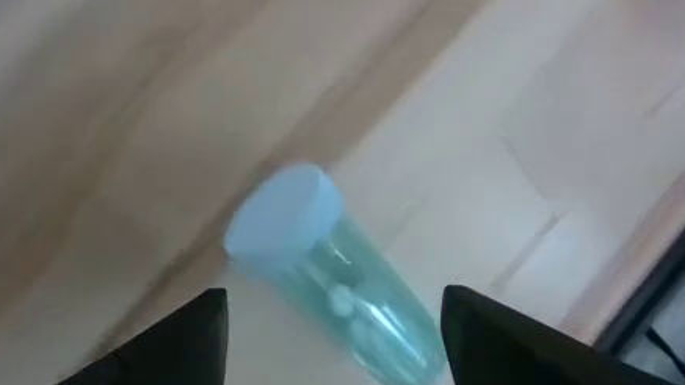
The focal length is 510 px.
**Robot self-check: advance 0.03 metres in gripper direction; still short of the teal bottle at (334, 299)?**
No.

